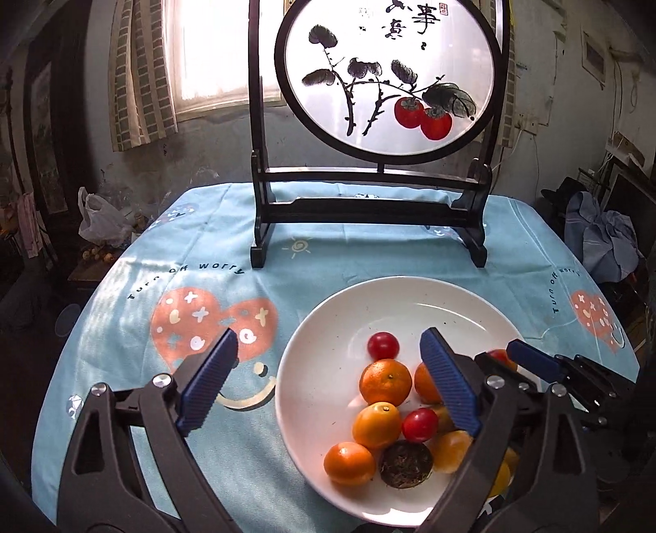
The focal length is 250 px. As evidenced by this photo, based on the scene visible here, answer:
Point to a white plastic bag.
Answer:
(98, 217)

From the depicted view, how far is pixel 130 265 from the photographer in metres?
0.31

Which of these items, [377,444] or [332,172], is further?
[332,172]

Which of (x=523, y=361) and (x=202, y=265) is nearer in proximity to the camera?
(x=523, y=361)

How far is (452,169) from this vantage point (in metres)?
0.93

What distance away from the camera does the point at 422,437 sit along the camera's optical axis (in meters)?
0.14

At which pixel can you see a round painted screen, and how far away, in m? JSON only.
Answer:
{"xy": [385, 74], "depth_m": 0.251}

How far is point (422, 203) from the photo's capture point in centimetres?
37.4

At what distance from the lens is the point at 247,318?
267 mm

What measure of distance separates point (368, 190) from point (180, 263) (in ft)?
1.28

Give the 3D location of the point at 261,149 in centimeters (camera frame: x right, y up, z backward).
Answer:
(-9.0, 15.1, -31.1)

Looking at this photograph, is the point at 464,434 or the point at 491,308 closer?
the point at 464,434

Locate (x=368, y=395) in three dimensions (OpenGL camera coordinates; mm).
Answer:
(33, -110, -182)

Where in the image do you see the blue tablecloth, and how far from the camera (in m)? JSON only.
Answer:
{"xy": [184, 254], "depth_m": 0.347}

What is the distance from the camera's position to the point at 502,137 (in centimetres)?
67.3

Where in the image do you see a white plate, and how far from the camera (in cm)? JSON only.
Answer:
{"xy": [328, 328], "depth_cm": 24.3}

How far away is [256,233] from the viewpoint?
34.1cm

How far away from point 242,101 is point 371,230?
776 millimetres

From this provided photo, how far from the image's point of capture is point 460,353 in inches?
9.10

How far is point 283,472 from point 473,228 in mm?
417

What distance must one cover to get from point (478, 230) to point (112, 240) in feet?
3.97
